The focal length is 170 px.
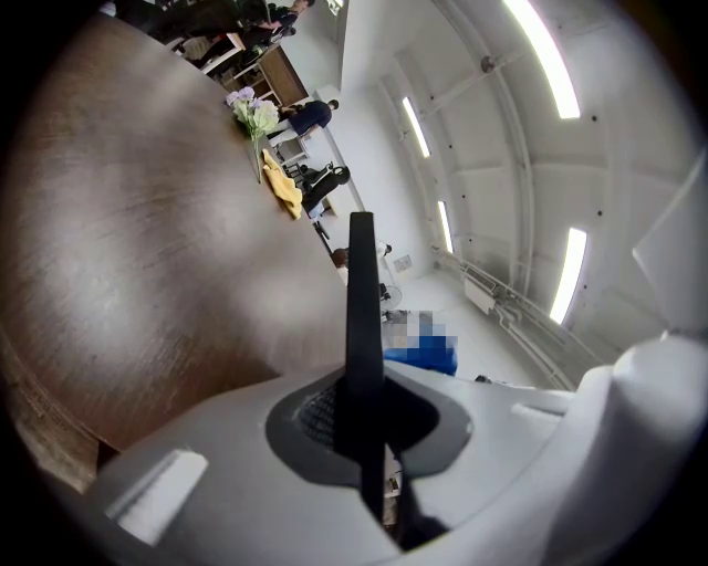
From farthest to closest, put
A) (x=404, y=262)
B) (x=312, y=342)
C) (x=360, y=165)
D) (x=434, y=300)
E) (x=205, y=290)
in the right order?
1. (x=404, y=262)
2. (x=434, y=300)
3. (x=360, y=165)
4. (x=312, y=342)
5. (x=205, y=290)

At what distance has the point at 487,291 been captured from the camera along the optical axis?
9.528 feet

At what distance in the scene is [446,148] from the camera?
2.704 meters

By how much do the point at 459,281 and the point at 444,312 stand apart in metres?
1.219

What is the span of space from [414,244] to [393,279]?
1.276m

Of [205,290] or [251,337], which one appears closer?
[205,290]

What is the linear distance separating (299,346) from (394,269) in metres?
5.109

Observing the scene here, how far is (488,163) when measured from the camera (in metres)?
2.040

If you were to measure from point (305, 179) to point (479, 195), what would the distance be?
375.4 cm

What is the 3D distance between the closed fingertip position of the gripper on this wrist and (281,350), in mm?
151

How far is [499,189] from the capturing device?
2129 millimetres

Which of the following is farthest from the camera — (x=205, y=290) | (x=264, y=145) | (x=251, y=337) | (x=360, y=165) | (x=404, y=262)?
(x=404, y=262)

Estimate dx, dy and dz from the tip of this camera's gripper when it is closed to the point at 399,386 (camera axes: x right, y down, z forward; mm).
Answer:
(12, -3, -39)

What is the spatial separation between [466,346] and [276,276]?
379.9cm

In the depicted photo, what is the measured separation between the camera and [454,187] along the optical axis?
10.237ft

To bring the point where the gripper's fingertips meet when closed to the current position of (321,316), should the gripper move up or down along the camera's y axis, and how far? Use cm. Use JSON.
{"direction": "down", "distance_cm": 3.4}

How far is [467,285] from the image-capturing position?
3539mm

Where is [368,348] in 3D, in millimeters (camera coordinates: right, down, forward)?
(6, 33, 78)

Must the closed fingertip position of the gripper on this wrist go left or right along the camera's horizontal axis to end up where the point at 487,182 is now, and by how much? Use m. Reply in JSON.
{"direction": "right", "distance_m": 2.343}

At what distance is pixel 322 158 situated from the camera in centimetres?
349.1

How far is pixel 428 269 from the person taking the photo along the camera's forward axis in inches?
210.97

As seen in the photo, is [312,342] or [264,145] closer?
[312,342]

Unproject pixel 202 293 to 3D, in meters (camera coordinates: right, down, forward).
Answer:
(-0.148, 0.012, 0.126)

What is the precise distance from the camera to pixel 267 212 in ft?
1.077

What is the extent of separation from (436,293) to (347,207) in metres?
3.423

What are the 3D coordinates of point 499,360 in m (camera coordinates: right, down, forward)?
(2.637, 1.494, 2.365)

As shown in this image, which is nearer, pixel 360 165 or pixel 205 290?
pixel 205 290
